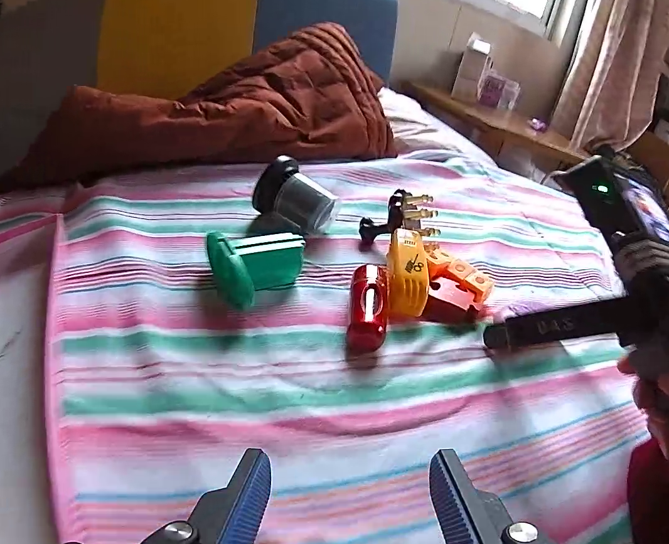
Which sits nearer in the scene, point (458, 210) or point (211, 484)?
point (211, 484)

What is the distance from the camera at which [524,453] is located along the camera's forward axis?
189 mm

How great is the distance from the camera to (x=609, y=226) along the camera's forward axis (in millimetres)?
165

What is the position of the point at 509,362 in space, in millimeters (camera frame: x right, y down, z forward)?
(127, 61, 253)

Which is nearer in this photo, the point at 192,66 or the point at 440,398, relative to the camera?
the point at 440,398

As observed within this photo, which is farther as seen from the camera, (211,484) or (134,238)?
(134,238)

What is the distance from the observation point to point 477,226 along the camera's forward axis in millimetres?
424

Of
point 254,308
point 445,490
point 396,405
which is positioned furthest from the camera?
point 254,308

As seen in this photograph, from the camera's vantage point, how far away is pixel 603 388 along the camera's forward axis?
0.815ft

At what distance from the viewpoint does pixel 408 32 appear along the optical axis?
3.782 ft

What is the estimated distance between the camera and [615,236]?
16.0 cm

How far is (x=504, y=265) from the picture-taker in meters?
0.37

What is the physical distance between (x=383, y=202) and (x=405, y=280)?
0.17 m

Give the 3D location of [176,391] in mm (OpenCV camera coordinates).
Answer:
(-84, 60, 184)

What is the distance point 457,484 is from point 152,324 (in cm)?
19.8

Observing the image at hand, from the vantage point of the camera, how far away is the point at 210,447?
0.536ft

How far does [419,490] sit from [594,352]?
229mm

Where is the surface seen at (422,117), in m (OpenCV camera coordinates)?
(0.164, -0.306, 0.697)

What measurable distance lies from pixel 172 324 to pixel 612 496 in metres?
0.30

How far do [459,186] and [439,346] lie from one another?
32.2 cm

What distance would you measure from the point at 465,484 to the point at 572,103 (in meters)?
1.77

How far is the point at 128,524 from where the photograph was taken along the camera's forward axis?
12.2 cm

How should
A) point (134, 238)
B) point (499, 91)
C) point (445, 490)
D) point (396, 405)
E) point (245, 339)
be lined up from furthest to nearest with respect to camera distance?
point (499, 91) > point (134, 238) > point (245, 339) > point (396, 405) > point (445, 490)
